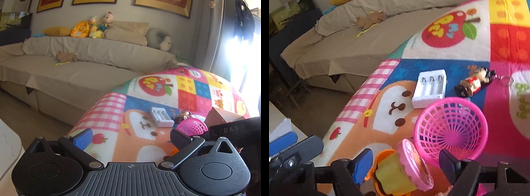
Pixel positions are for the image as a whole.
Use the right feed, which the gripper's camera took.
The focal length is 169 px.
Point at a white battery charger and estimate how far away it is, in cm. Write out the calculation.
Position in the image: (430, 88)
Edge pixels: (414, 90), (445, 86)
Size in the image = √((445 − 414)² + (90 − 86)²) = 31 px
Physical size ≈ 5.1 cm
Distance from the camera = focal length × physical size ÷ size in the image = 169 × 5.1 ÷ 31 = 27.8 cm
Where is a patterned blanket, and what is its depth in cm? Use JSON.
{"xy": [513, 35], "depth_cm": 26.7}
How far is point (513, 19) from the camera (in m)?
0.267
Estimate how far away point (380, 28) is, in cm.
102.3
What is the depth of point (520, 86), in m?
0.222
